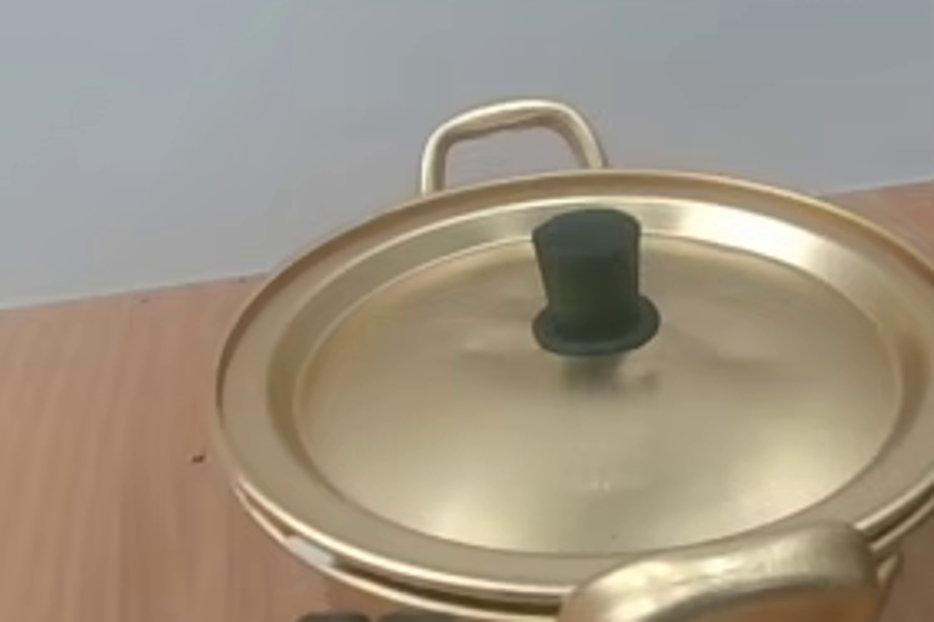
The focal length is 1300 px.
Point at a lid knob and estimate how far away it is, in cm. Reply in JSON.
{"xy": [596, 284], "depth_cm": 27.2}
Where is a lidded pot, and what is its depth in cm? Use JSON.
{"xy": [573, 427], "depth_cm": 26.0}
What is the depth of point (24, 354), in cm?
45.3
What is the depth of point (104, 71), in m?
0.442
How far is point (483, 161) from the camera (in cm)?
48.1
